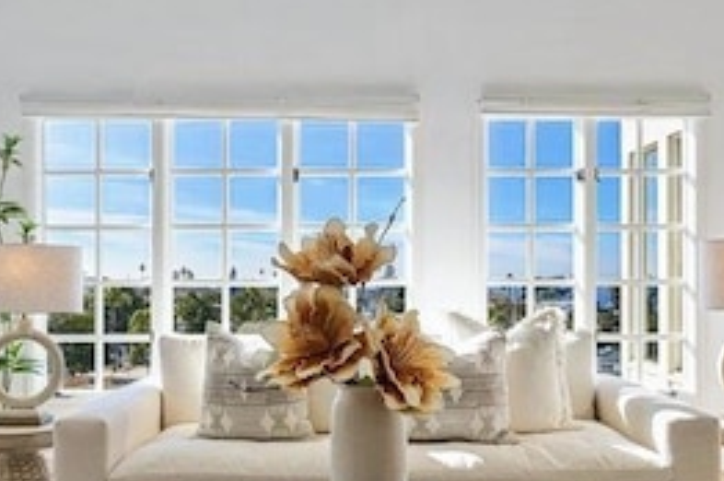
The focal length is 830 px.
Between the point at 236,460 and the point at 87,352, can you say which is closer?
the point at 236,460

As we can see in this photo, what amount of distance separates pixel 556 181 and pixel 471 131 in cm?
55

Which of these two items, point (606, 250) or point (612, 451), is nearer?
point (612, 451)

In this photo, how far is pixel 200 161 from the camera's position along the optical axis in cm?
444

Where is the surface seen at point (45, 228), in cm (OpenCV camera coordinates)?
(-170, -6, 442)

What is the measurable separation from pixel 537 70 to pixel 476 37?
0.36 metres

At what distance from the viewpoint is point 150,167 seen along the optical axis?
175 inches

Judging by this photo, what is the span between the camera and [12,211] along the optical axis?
4.14m

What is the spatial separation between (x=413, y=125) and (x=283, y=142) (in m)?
0.69

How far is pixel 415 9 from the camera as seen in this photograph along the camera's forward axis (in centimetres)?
436

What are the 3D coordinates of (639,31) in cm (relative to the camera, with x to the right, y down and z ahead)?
(145, -109, 438)

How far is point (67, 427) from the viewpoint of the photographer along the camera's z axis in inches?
115

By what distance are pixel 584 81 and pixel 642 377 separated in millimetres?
1607

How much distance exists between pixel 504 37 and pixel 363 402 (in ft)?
10.0

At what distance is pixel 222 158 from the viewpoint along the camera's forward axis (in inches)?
175

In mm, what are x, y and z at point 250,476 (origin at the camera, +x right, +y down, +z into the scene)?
(-393, 831, 2865)

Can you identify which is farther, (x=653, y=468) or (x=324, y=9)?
(x=324, y=9)

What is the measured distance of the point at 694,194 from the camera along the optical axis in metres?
4.40

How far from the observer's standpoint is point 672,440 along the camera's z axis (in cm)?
294

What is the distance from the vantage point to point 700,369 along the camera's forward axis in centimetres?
435

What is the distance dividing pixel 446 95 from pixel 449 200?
1.81 feet
